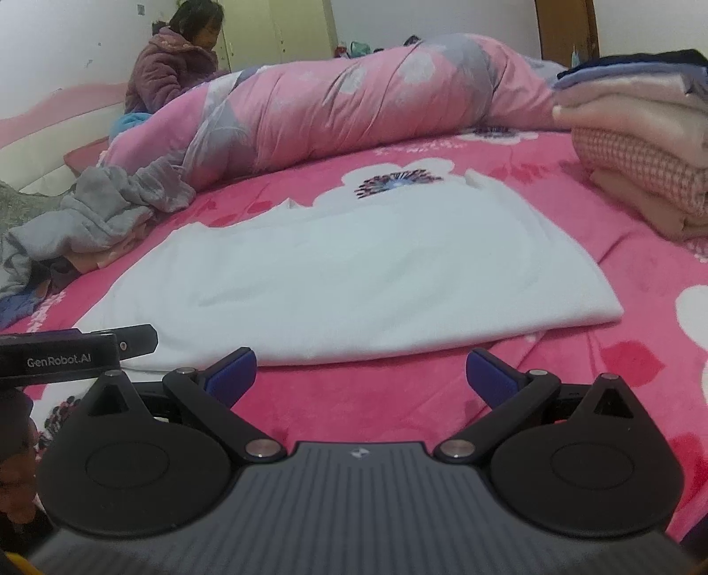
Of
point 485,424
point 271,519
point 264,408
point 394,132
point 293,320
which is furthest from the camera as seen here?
point 394,132

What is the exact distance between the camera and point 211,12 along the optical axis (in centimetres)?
79.3

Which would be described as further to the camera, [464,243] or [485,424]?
[464,243]

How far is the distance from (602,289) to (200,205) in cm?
67.5

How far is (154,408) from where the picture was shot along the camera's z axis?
7.6 centimetres

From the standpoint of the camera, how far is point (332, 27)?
1.887 m

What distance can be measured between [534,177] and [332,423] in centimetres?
49.8

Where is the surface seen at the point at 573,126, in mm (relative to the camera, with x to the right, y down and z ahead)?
(357, -250, 427)

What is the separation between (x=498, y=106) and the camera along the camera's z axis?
729 mm

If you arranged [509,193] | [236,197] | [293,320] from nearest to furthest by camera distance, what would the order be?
[293,320], [509,193], [236,197]

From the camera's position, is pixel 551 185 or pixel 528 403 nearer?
pixel 528 403

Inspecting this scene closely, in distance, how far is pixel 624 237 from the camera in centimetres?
28.6

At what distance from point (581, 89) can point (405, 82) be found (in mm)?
409

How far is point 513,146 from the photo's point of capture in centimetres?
63.6

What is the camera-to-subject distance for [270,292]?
271mm

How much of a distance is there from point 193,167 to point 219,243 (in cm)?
37.0

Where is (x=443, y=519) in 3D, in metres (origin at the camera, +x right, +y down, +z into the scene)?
(0.013, 0.037, 0.039)

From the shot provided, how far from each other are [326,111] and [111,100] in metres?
1.408

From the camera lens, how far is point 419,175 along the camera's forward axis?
20.88 inches

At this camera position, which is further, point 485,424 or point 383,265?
point 383,265

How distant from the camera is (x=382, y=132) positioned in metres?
0.693

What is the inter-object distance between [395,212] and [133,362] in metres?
0.311

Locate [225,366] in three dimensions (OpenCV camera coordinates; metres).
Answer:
(-0.046, 0.031, 0.105)
